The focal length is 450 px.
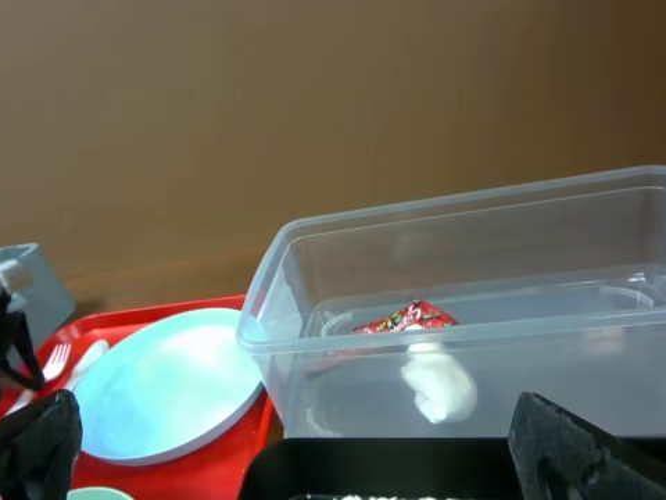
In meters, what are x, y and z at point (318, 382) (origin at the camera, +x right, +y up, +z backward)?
(-0.009, -0.078, -0.266)

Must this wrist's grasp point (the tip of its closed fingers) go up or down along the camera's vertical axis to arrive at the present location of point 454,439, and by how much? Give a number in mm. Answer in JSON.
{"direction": "down", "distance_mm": 66}

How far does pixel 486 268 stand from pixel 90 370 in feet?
1.252

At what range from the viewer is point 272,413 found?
1.091 feet

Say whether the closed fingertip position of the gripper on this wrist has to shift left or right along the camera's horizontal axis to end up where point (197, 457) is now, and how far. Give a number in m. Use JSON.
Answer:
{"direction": "left", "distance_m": 0.090}

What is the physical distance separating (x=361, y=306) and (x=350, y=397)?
0.574ft

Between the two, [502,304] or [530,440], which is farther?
[502,304]

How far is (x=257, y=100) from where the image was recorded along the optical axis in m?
0.553

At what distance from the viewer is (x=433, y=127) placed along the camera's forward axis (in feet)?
1.832

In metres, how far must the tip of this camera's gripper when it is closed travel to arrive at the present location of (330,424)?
0.205

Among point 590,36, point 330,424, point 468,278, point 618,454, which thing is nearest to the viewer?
point 618,454

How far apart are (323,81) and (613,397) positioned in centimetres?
43.7

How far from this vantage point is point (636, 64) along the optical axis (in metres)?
0.520

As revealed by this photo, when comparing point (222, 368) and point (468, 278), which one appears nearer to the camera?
point (222, 368)

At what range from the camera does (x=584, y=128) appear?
55.2 cm

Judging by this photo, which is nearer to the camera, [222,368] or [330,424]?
[330,424]

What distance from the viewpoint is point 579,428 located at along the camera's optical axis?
0.078m

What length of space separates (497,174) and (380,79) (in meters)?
0.188

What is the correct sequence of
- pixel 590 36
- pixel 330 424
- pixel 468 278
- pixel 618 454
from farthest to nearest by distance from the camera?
pixel 590 36 > pixel 468 278 > pixel 330 424 > pixel 618 454

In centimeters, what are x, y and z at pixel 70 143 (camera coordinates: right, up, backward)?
(-36.2, 14.6, -58.9)

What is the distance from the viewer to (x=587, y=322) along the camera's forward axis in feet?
0.725

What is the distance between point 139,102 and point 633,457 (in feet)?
2.012

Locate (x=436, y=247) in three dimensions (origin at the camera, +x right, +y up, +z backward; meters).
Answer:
(0.090, 0.002, -0.408)

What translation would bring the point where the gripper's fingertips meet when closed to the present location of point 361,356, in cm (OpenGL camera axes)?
(2.3, -2.4, -15.5)

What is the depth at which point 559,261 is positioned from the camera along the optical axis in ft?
1.328

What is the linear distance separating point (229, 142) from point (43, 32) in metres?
0.265

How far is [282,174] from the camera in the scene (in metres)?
0.595
